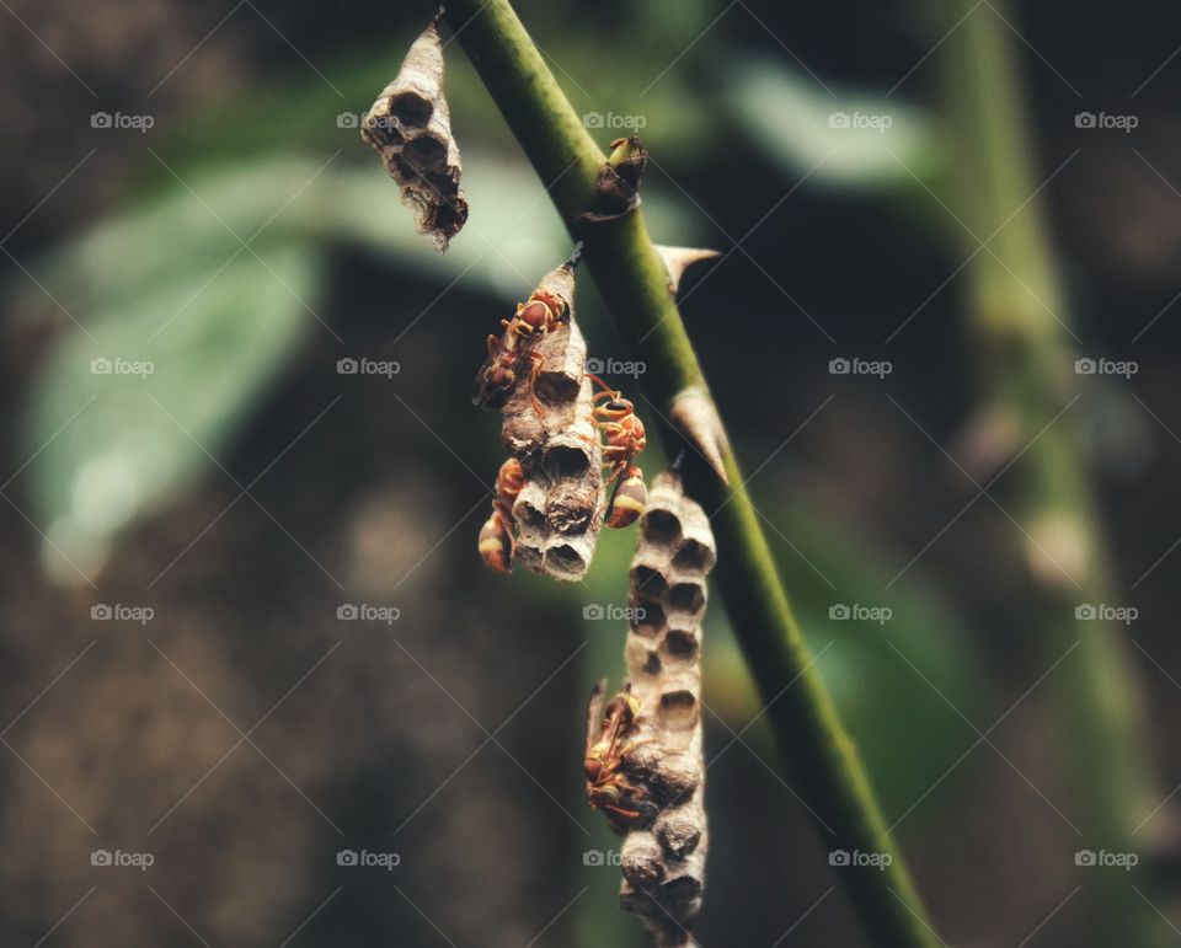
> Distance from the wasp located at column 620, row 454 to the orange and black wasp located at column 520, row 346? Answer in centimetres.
1.9 centimeters
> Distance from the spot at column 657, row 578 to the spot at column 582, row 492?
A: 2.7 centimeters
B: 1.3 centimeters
B
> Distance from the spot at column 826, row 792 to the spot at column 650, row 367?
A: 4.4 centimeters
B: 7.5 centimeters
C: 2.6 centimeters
A
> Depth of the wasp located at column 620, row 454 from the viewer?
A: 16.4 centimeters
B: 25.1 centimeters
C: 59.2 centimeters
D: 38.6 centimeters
A
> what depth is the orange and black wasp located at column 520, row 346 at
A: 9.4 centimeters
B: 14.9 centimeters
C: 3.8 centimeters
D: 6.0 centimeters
B
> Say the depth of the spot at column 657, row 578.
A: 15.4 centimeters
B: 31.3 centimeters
A
